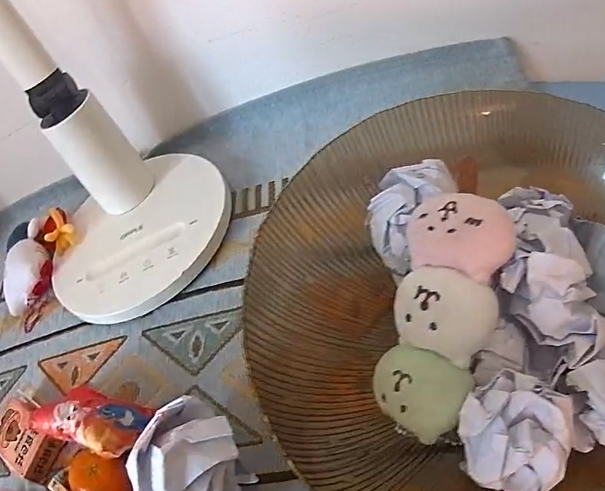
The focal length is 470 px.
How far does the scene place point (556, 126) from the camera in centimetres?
25.4

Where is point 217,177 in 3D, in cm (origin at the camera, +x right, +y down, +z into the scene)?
(-6.3, -5.3, 35.6)

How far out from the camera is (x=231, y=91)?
1.273 ft

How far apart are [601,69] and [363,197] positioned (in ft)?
0.978

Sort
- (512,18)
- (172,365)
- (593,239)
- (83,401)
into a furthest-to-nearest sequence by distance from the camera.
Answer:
(512,18) → (172,365) → (83,401) → (593,239)

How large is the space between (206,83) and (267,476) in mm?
306

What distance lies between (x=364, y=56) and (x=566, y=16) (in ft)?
0.584

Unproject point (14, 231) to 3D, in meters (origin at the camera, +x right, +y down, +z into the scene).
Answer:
(-0.252, -0.028, 0.368)

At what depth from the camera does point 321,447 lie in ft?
0.596

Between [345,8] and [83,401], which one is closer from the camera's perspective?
[83,401]

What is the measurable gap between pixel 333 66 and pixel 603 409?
31.9cm

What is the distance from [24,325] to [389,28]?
0.378 m

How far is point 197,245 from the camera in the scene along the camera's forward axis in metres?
0.318

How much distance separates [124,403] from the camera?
26.0 centimetres

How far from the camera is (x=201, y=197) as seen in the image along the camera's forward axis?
348 mm

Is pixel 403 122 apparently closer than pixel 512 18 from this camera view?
Yes

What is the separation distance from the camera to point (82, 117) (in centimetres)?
29.9

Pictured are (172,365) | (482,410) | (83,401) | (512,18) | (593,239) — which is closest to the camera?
(482,410)

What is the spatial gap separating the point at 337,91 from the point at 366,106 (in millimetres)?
27

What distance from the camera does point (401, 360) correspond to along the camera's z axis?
0.203 meters

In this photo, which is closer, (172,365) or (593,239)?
(593,239)

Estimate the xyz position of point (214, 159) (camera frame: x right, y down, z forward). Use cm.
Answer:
(-7.3, -7.6, 39.7)

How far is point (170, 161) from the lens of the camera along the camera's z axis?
1.271ft
